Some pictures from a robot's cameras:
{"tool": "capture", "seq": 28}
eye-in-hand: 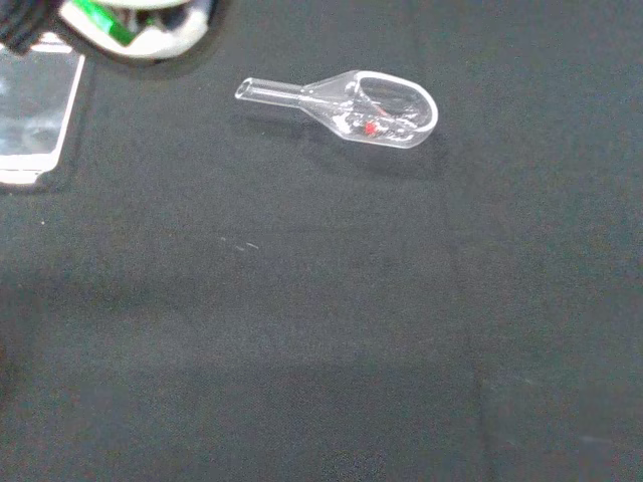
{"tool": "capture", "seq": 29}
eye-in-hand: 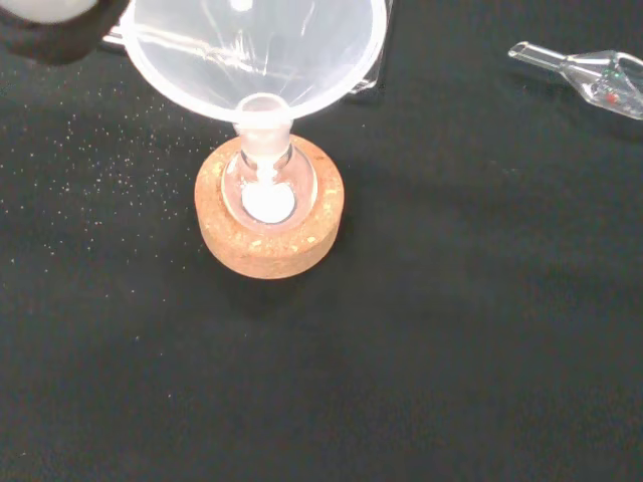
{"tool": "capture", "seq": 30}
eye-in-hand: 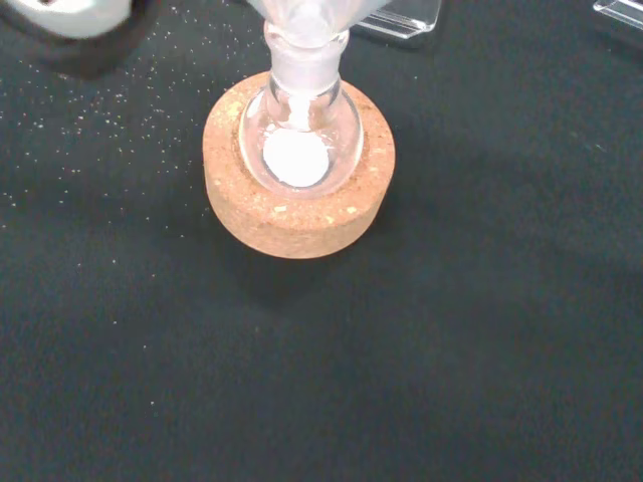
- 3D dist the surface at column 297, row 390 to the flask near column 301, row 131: 9.9 centimetres
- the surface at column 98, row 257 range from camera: 24.7 centimetres
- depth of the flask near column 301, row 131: 23.4 centimetres
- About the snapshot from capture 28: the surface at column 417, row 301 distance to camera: 28.3 centimetres
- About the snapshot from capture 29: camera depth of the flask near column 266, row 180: 30.8 centimetres
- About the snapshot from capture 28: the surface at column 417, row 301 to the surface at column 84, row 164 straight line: 17.8 centimetres
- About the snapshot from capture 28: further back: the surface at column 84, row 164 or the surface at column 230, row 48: the surface at column 230, row 48
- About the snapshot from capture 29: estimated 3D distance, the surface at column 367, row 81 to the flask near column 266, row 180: 13.3 centimetres
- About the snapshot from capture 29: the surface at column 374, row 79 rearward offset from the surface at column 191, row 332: 8.9 centimetres
